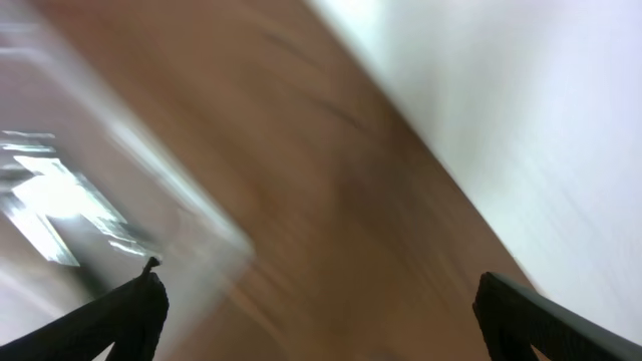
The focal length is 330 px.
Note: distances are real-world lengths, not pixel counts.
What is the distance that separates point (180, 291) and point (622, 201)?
47.1 cm

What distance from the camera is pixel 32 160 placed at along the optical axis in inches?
12.55

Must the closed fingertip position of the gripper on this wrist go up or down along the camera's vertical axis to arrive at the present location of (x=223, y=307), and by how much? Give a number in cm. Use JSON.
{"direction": "down", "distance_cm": 11.6}

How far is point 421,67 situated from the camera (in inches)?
15.11

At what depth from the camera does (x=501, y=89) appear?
325 mm

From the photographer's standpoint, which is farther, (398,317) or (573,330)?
(398,317)

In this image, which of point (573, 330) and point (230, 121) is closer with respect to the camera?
point (573, 330)

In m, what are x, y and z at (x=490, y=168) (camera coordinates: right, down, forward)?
(0.221, -0.013, 0.416)

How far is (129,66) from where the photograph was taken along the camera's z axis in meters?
0.358

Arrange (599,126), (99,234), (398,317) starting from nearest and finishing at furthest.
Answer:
(599,126) → (99,234) → (398,317)

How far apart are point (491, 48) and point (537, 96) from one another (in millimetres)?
64

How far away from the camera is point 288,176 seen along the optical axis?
42.0 cm

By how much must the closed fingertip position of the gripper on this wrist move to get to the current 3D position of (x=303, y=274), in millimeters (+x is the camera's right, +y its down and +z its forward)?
(-19, 88, 325)

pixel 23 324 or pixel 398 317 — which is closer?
pixel 23 324

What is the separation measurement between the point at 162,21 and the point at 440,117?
357 mm

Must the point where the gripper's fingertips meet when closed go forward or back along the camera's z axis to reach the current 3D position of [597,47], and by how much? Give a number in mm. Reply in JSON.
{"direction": "forward", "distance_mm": 159}

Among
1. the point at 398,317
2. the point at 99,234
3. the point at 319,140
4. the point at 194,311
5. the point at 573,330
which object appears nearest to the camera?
the point at 573,330

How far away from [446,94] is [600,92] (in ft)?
0.466

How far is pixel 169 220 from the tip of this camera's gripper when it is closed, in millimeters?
315

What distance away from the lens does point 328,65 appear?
0.450m

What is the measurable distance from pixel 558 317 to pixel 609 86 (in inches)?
11.73

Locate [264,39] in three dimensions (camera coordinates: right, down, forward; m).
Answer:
(-0.069, -0.179, 0.417)

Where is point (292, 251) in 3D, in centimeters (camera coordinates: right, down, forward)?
(-3.3, 9.2, 41.6)

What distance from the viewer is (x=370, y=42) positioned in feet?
1.432

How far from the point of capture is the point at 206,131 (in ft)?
1.262

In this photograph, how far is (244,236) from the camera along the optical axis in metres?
0.394

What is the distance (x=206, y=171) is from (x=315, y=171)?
0.138m
